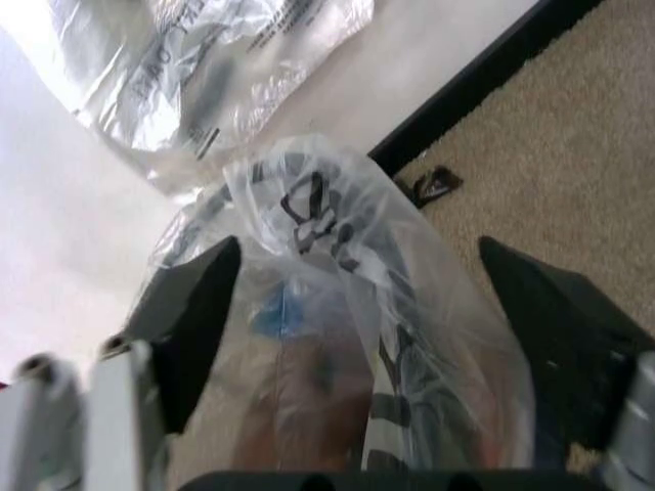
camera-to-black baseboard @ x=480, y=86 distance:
43.0 cm
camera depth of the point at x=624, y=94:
33.6 cm
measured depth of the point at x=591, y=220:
31.5 cm
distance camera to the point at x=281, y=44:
30.8 cm
